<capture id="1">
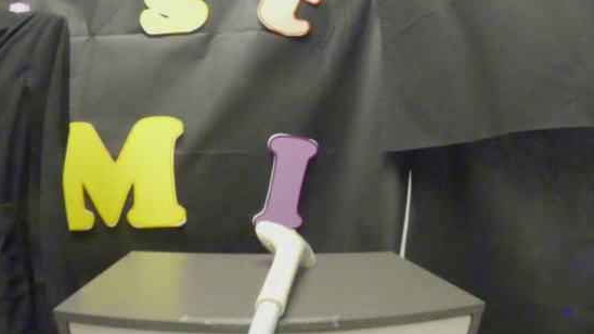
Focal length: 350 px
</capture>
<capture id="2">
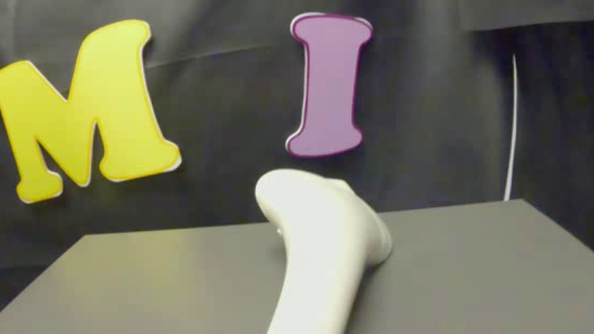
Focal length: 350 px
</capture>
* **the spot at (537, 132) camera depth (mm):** 477
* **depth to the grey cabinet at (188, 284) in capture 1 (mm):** 403
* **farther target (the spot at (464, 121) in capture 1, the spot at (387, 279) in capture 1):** spot at (464, 121) in capture 1
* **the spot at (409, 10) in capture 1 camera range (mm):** 788
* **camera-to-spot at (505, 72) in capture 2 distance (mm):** 508
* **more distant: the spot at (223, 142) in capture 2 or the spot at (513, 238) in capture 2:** spot at (223, 142) in capture 2
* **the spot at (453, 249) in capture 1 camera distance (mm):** 712
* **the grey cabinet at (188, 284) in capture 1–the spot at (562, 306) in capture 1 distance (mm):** 585
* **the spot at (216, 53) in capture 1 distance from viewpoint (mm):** 903
